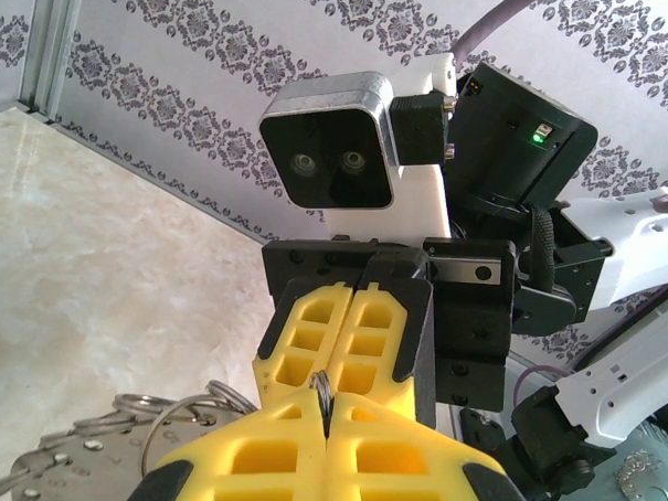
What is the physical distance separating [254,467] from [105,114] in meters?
0.728

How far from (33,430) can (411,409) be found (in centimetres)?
31.7

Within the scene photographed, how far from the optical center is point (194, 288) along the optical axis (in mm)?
504

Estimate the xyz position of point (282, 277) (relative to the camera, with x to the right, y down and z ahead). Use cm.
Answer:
(-2.2, 1.2, 18.7)

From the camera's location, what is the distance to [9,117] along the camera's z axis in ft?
1.823

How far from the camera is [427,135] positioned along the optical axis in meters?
0.144

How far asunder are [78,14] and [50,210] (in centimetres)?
31.6

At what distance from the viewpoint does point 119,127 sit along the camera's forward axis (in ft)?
2.210

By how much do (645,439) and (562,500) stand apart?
34.1 cm

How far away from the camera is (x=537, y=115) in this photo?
0.198m

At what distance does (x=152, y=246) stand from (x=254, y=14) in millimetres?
337

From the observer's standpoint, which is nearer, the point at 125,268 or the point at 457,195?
the point at 457,195

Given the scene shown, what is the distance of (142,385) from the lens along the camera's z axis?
378mm

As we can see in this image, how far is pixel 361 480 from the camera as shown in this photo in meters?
0.059

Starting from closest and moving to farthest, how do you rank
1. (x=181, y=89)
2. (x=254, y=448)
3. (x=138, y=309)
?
(x=254, y=448)
(x=138, y=309)
(x=181, y=89)

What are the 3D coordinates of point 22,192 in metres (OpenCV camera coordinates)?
(-0.347, -0.065, 0.472)

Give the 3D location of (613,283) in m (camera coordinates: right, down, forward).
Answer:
(0.168, 0.020, 0.263)

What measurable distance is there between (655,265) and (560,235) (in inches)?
2.39

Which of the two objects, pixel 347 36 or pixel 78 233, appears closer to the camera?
pixel 78 233

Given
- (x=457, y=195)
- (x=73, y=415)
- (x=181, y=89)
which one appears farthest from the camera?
(x=181, y=89)

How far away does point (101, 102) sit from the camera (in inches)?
25.88

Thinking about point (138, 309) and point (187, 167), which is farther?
point (187, 167)

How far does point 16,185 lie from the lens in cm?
47.4
